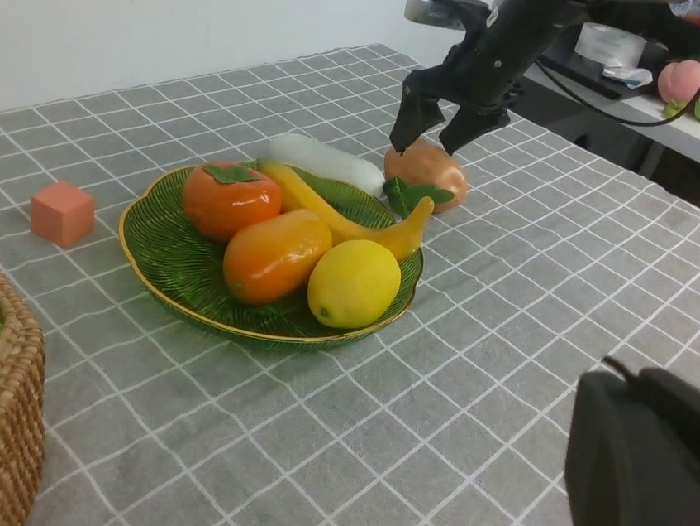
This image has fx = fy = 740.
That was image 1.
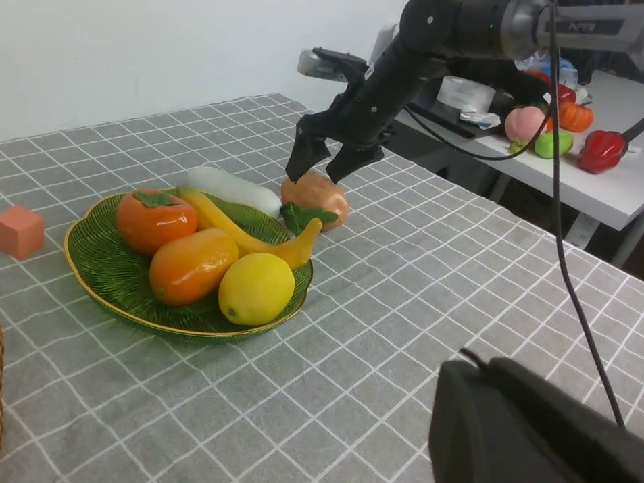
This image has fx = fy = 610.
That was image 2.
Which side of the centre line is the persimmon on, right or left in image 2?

Left.

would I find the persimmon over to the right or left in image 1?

Left.

